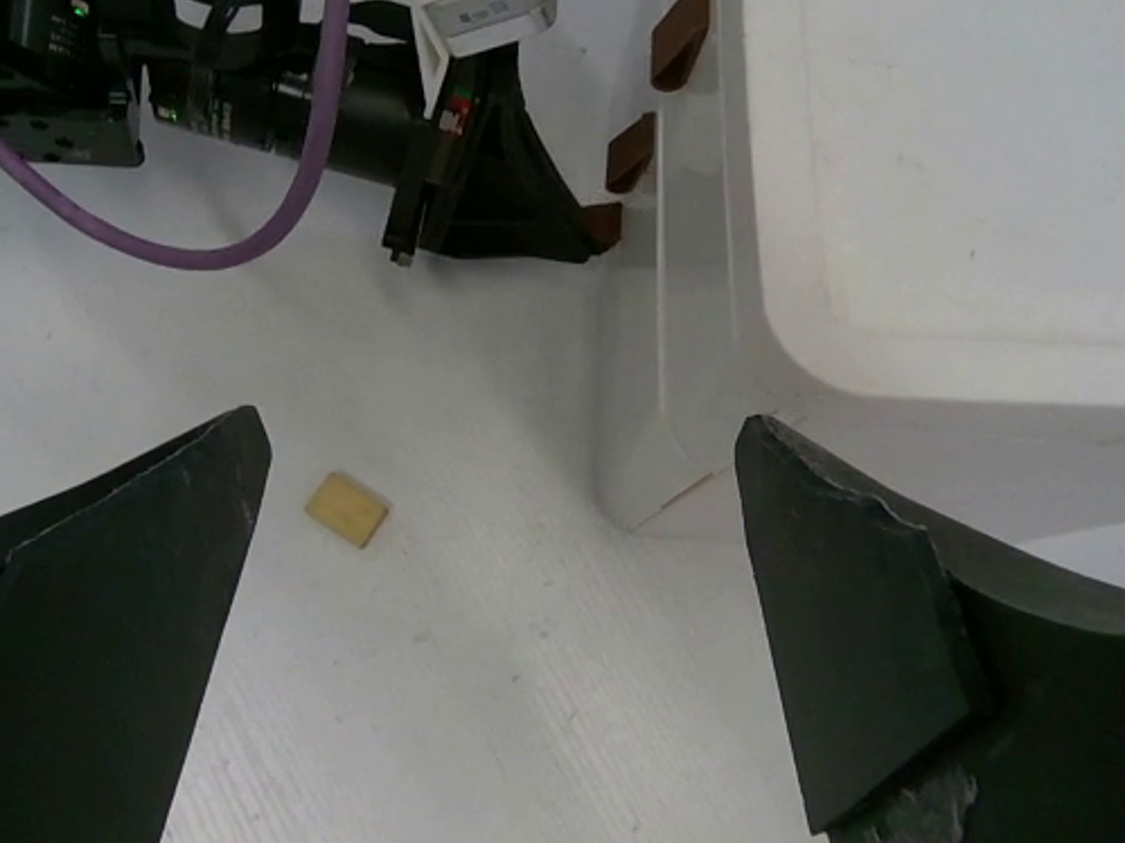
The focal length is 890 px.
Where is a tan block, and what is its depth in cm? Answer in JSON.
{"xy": [350, 510], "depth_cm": 41.0}
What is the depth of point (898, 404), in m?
0.197
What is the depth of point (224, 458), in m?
0.131
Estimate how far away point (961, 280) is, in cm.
21.9
